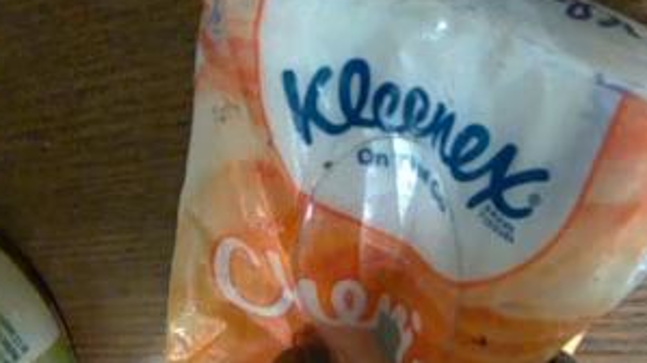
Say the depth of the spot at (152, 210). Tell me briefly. 4.7 inches.
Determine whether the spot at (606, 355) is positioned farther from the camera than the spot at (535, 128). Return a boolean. true
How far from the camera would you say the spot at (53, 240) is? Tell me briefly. About 5.2 inches from the camera.
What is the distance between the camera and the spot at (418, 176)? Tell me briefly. 2.8 inches from the camera.
